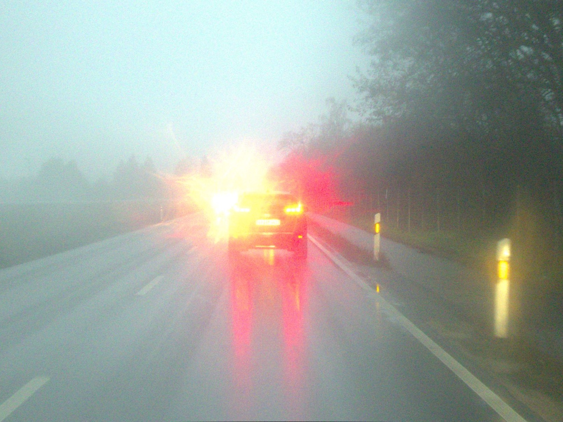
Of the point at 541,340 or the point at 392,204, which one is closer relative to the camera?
the point at 541,340

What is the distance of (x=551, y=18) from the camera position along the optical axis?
2514cm

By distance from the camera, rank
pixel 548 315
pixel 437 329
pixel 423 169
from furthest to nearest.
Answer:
pixel 423 169 > pixel 437 329 > pixel 548 315

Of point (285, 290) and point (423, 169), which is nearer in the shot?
point (285, 290)

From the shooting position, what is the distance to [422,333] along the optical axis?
43.2ft

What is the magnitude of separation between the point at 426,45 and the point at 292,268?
20.8 ft

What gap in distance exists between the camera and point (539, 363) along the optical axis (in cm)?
1038

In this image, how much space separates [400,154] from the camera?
59.7m

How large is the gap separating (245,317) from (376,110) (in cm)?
2421

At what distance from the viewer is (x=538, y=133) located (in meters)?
30.2

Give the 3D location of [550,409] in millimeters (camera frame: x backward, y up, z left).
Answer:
(-8773, -1437, -1955)

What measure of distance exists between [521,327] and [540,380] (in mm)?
2693

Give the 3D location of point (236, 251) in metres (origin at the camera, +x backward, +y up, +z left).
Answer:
(-25.53, -0.86, 0.95)

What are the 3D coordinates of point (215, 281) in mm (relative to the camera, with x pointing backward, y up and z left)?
(-25457, -1481, 1391)

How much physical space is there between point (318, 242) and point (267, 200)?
140cm

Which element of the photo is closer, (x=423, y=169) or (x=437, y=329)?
(x=437, y=329)

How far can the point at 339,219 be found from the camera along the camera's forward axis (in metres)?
25.6

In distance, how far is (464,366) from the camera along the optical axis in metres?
10.6

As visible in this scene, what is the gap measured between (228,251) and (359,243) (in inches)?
130

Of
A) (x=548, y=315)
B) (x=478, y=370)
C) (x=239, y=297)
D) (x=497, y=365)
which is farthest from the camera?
(x=239, y=297)

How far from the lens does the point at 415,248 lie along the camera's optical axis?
88.6 feet

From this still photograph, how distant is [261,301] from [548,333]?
42.8ft

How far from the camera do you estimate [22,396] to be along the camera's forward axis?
8.79 m
